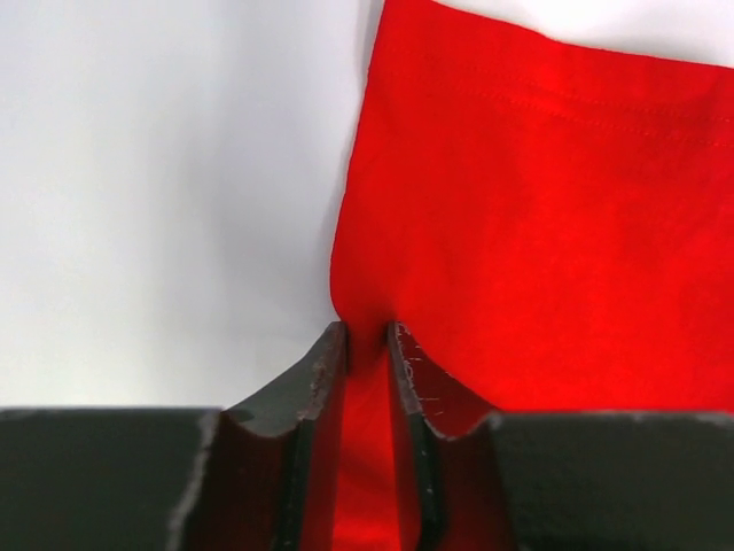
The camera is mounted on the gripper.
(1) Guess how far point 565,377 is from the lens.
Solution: 0.15 m.
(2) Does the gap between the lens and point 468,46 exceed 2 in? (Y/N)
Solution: Y
